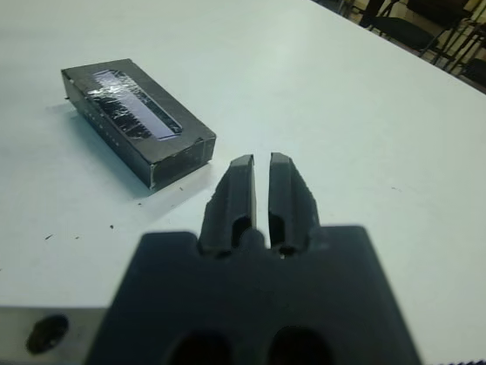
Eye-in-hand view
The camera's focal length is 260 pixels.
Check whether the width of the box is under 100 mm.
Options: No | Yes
Yes
